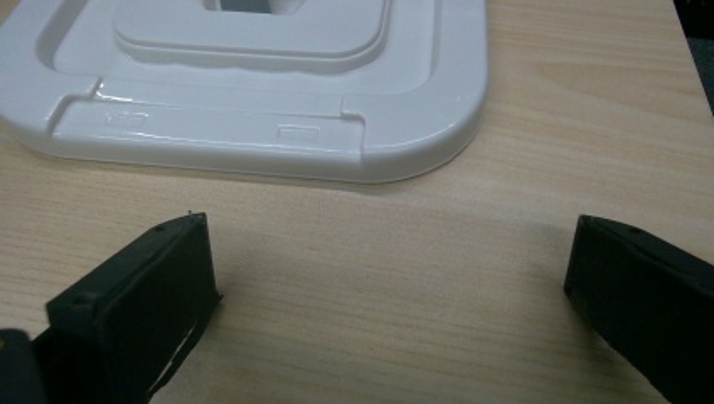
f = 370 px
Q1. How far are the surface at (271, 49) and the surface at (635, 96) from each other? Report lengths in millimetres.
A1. 127 mm.

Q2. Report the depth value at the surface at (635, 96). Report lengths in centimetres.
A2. 12.8 cm.

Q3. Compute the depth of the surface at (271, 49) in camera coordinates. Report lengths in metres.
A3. 0.122 m.

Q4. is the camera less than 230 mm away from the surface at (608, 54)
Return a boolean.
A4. True

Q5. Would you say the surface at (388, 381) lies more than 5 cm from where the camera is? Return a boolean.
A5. True

